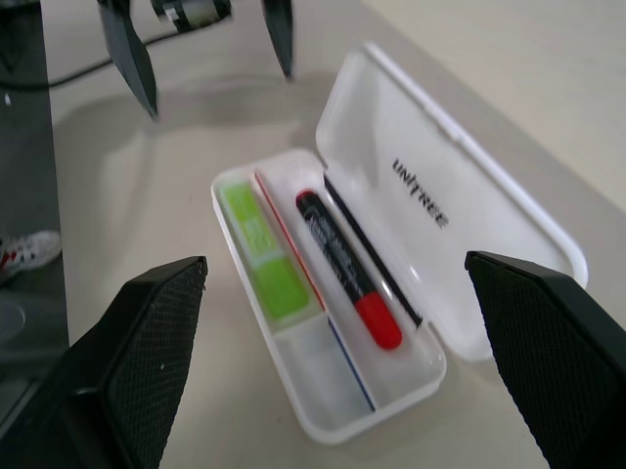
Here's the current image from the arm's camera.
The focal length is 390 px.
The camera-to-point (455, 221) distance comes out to 0.211 m.
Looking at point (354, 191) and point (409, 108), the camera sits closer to point (409, 108).
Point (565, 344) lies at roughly 0.065 m from the camera.
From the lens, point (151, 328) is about 0.068 m away.
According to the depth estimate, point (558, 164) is 0.315 m from the camera.
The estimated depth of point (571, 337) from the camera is 0.064 m.
